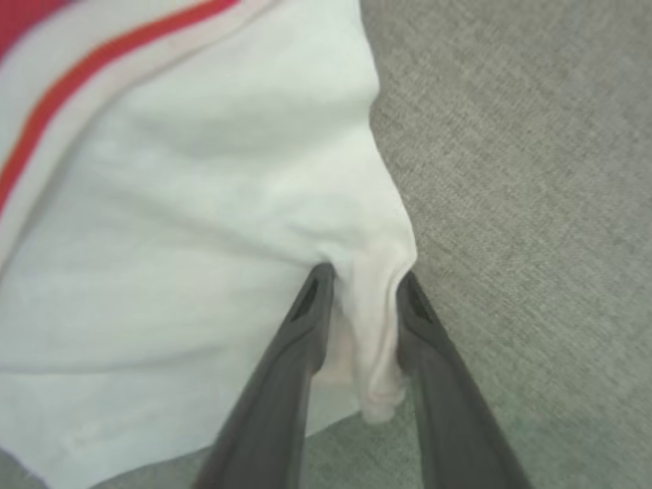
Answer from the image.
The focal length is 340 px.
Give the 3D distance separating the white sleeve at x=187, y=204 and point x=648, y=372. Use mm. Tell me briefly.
roughly 140 millimeters

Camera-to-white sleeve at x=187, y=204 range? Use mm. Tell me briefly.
Maybe 91 millimeters.

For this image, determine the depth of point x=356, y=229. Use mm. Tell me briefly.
Roughly 90 millimeters.

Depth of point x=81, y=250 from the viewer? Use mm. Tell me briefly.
Around 94 millimeters.

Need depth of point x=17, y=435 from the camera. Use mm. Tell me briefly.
Roughly 100 millimeters from the viewpoint.

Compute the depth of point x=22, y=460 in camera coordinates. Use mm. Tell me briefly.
Estimated at 101 millimeters.

